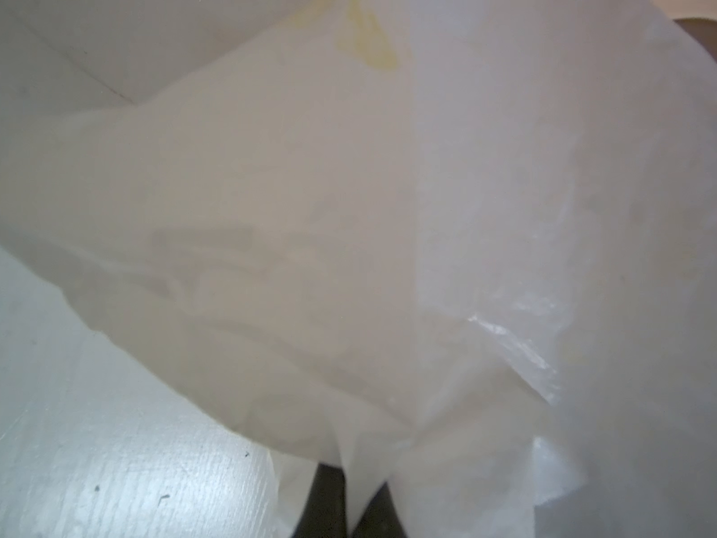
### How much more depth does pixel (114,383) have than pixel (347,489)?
63 millimetres

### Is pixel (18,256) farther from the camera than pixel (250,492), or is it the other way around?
Pixel (250,492)

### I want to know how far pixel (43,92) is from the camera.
109 millimetres

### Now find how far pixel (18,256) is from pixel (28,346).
33 millimetres

